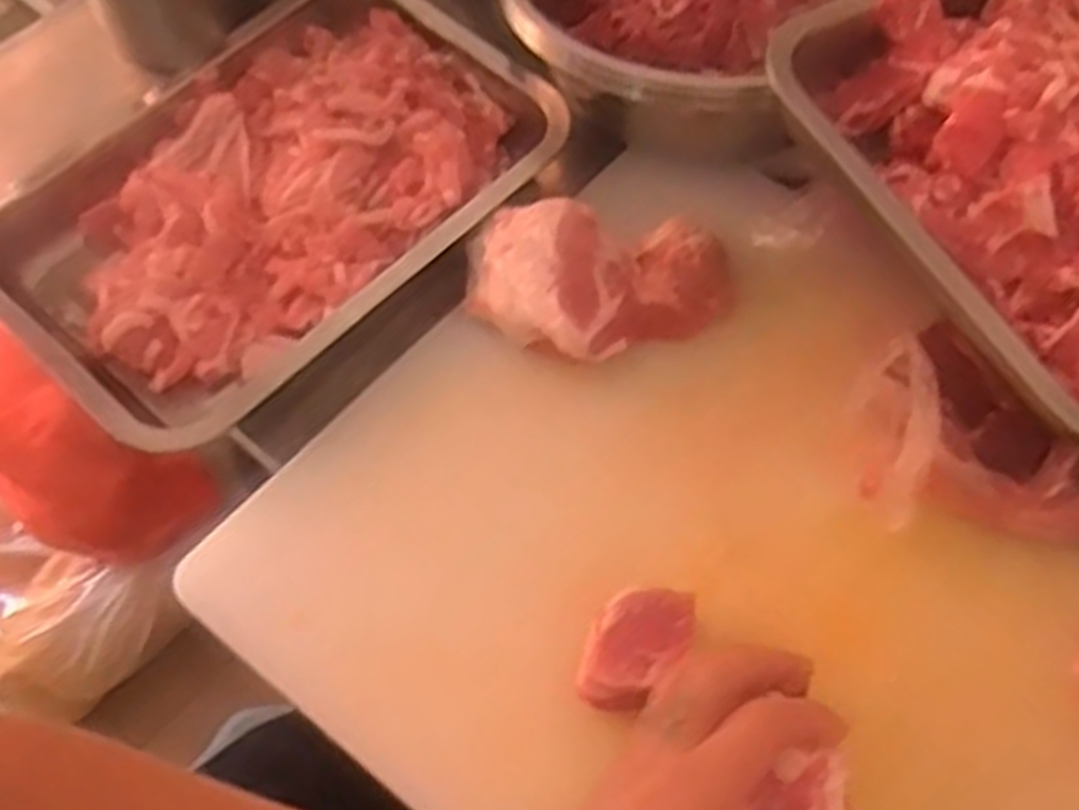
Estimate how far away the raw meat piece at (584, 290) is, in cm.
60.5
